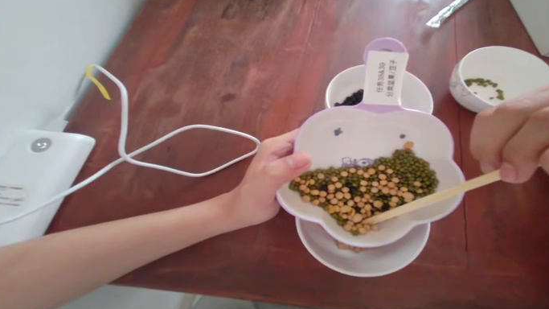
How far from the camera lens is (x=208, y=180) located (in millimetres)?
309

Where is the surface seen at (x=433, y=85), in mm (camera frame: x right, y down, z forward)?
(228, -130, 320)

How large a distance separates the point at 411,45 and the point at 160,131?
1.266ft

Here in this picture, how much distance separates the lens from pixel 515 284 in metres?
0.26

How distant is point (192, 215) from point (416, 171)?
8.04 inches

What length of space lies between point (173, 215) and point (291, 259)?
133mm

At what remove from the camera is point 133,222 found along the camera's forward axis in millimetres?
254

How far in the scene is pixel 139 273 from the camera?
0.30 meters

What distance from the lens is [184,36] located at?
14.21 inches

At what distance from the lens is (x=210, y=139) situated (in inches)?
12.65

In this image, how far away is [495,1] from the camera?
0.33 meters

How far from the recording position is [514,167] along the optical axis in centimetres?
11.4

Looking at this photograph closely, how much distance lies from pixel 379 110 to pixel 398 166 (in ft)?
0.26

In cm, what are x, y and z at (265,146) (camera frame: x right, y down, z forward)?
(-0.6, -1.0, 22.9)

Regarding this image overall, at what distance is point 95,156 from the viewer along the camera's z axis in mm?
333

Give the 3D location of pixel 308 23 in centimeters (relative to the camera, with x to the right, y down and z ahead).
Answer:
(5.1, -26.4, 35.3)
